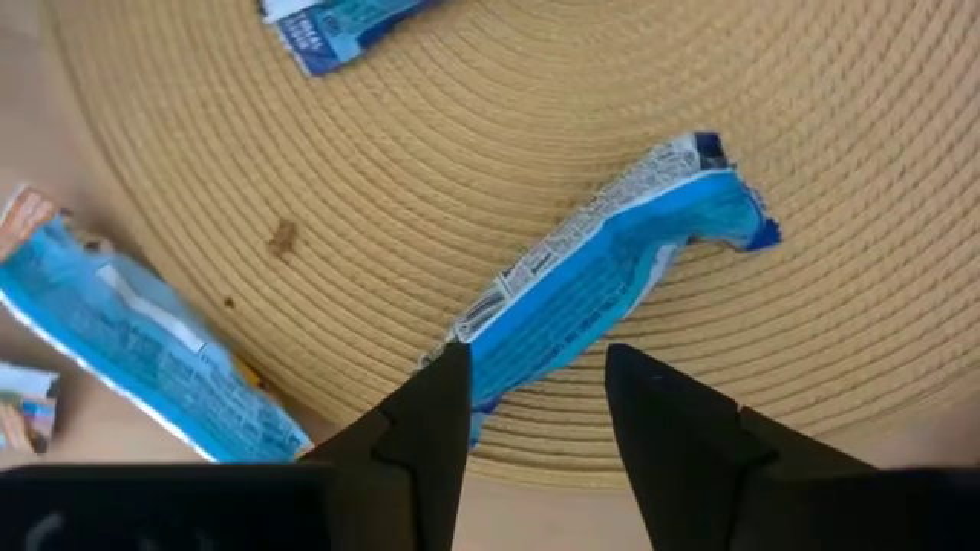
the blue-silver granola bar at (614, 283) horizontal side vs hand = Right
axial distance tip to the blue-silver granola bar at (614, 283) = 2.9 centimetres
